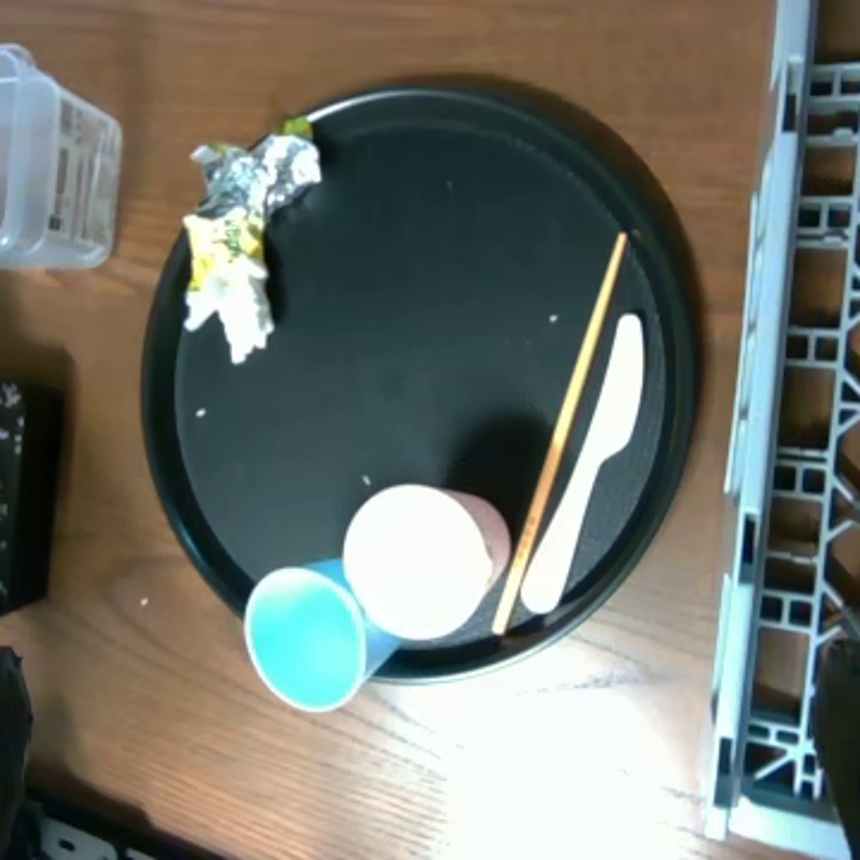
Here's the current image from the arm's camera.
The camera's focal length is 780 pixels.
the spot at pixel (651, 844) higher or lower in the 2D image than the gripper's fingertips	lower
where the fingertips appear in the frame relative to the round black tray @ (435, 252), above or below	below
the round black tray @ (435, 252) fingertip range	41 cm
